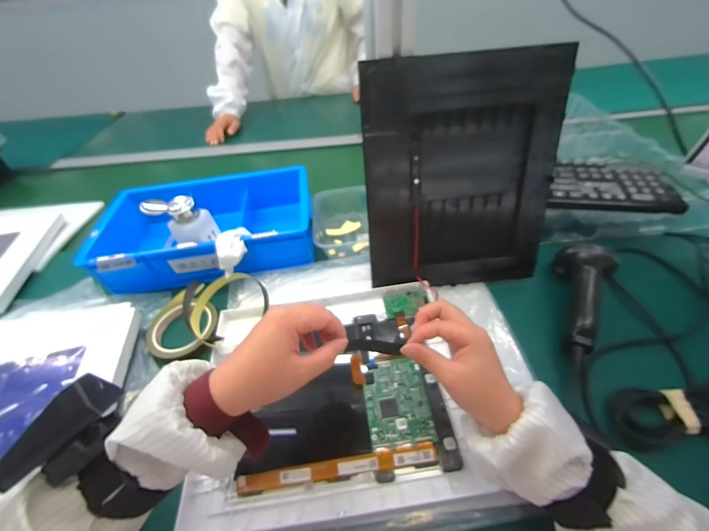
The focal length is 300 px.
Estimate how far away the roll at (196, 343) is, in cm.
45.7
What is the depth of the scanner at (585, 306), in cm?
41.5
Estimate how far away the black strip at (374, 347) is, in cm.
27.6
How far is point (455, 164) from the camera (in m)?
0.389
